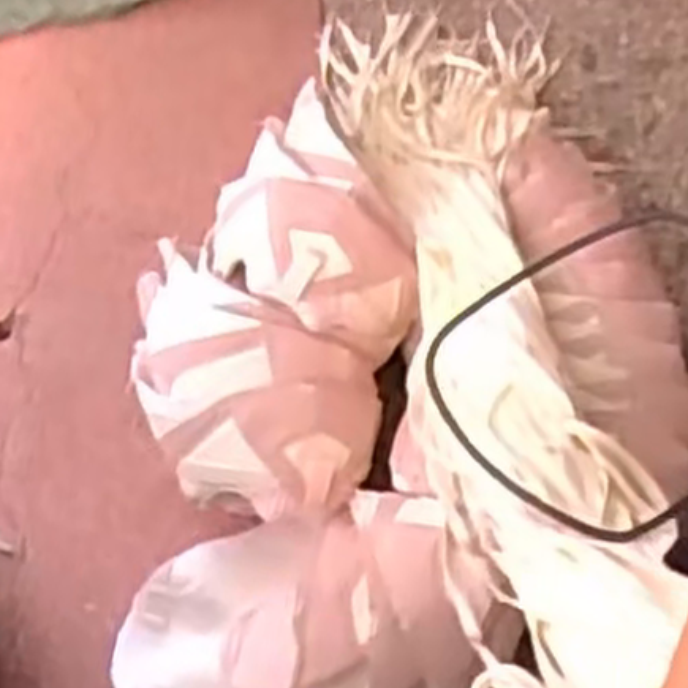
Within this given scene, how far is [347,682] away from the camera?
787 millimetres

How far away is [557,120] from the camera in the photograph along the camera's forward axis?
3.626 feet

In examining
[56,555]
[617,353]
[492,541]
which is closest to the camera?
[492,541]

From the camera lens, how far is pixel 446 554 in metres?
0.784

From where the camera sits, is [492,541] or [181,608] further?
[181,608]

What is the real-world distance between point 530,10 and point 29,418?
597mm

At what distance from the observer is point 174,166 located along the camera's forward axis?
45.06 inches

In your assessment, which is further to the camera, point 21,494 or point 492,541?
point 21,494

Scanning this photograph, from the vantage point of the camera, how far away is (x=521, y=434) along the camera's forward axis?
0.697 meters

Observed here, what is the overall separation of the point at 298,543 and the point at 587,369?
0.245m

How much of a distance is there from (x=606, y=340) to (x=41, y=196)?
0.540 m

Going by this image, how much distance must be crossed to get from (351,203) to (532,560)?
14.95 inches

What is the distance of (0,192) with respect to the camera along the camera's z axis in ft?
3.673

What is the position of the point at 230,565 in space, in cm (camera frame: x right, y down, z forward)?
(-8.0, 15.5, 91.4)

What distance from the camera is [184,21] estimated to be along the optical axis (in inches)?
47.24

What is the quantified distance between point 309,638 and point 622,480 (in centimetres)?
23.8

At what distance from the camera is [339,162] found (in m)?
0.902

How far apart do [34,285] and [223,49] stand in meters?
0.295

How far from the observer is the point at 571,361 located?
2.752 feet

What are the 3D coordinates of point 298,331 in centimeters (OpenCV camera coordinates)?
(-3.1, -1.0, 85.7)

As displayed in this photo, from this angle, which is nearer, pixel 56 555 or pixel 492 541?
pixel 492 541

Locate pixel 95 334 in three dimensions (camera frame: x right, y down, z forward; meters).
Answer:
(-0.207, -0.010, 1.064)

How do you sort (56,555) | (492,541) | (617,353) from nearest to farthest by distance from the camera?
(492,541), (617,353), (56,555)
